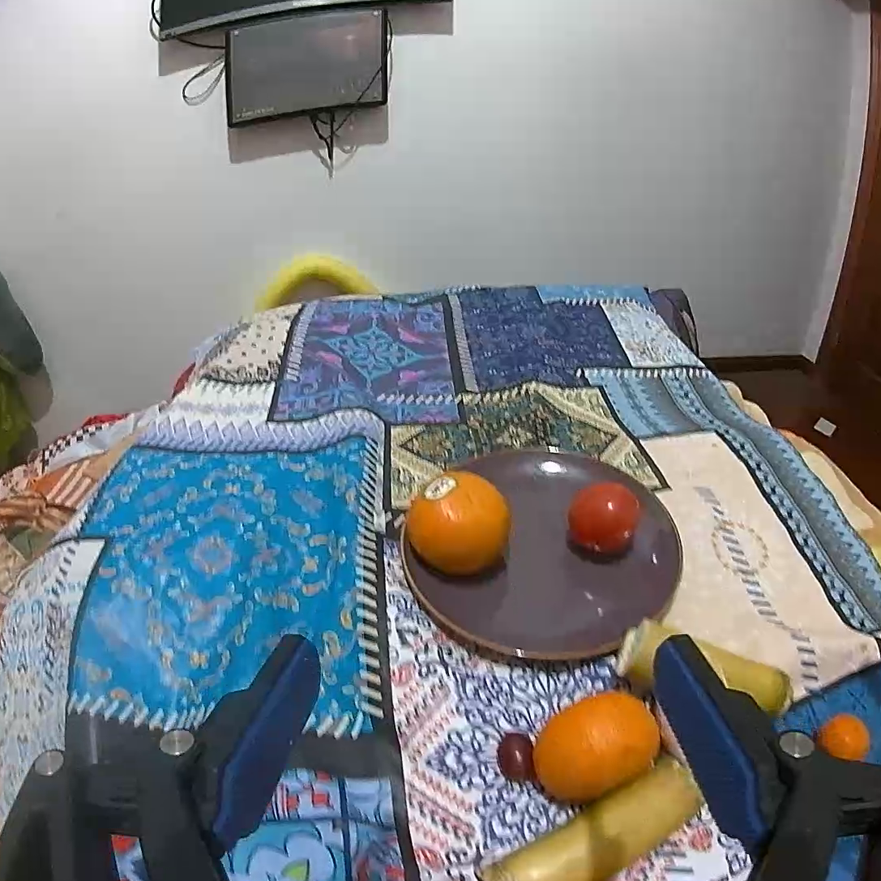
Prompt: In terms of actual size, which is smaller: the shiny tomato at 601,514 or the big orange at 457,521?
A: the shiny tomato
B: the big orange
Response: A: the shiny tomato

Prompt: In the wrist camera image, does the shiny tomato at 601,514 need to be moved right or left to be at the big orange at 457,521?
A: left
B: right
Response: A: left

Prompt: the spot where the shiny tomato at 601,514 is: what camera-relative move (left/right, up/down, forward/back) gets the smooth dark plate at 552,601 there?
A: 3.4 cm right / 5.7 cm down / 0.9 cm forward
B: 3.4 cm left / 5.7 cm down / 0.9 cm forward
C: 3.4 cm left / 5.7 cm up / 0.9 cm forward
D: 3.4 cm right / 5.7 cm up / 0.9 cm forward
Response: D: 3.4 cm right / 5.7 cm up / 0.9 cm forward

